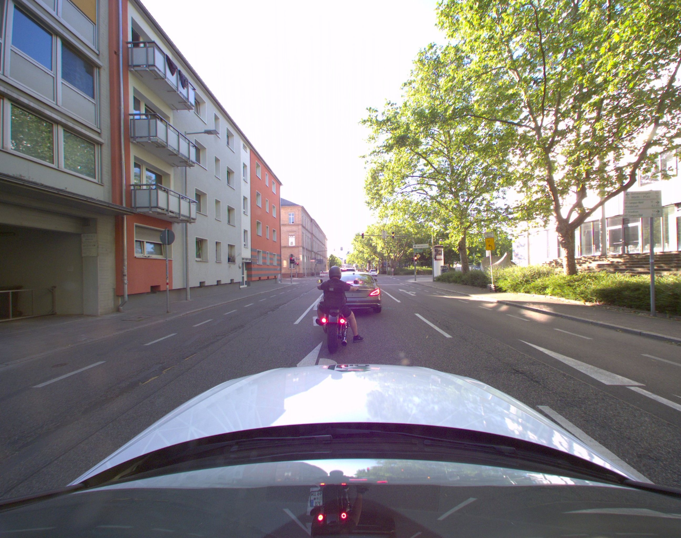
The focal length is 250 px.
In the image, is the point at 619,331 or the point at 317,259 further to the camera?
the point at 317,259

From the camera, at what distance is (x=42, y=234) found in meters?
9.07

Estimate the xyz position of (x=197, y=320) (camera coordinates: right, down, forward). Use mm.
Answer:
(-4955, 1747, 8578)

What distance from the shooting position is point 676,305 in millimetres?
6898

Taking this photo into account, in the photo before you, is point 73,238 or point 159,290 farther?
point 159,290

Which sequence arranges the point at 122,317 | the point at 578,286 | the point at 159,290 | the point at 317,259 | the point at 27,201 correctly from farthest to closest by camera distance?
the point at 317,259, the point at 159,290, the point at 578,286, the point at 122,317, the point at 27,201

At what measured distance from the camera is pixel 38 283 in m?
9.09

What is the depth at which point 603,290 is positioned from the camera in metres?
8.81

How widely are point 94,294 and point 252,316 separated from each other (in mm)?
5583

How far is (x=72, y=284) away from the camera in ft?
29.7

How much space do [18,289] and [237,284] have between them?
11.3m

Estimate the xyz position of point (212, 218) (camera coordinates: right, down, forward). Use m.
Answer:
(-8.35, -3.07, 16.07)

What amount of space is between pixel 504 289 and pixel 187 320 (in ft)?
50.4

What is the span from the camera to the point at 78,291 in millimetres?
9060

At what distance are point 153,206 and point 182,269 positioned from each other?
158 inches

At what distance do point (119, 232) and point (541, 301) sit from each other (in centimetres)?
1669

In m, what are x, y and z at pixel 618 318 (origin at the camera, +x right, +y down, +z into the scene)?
(7.65, 1.40, 7.13)

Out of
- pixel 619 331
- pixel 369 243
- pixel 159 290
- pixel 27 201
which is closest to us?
pixel 619 331

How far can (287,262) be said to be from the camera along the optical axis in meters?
48.7

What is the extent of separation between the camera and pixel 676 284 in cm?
729

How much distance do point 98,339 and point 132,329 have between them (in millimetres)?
1044

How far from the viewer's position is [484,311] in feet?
29.0

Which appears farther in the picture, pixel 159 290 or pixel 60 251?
pixel 159 290
